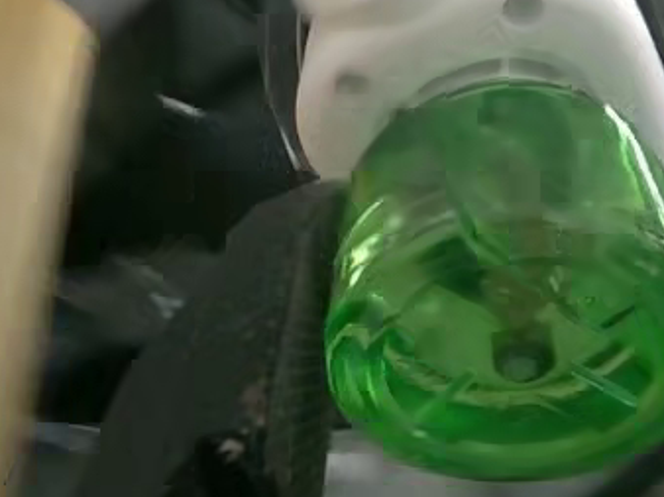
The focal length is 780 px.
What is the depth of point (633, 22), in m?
0.105
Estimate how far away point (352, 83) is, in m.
0.105
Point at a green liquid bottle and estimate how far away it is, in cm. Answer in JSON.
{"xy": [507, 299], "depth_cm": 7.8}
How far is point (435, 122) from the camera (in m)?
0.090
